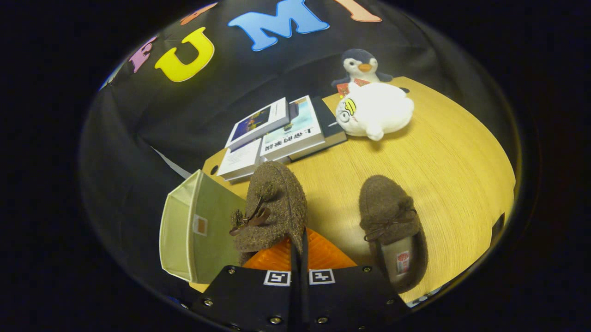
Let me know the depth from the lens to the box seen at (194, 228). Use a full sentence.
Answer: The z-distance from the camera to the box seen at (194, 228) is 6.6 in.
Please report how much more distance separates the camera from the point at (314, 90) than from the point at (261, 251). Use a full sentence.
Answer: The range offset of the point at (314, 90) beyond the point at (261, 251) is 17.8 in.
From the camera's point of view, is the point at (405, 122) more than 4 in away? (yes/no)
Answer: yes
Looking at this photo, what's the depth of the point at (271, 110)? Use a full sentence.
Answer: Along the camera's viewing axis, the point at (271, 110) is 16.9 in out.
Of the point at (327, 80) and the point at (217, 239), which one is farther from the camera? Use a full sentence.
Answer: Of the point at (217, 239) and the point at (327, 80), the more distant from the viewpoint is the point at (327, 80).
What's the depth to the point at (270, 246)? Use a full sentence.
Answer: The range from the camera to the point at (270, 246) is 4.0 in.
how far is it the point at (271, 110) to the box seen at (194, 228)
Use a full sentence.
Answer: From the point at (271, 110) to the box seen at (194, 228) it is 16.3 in.
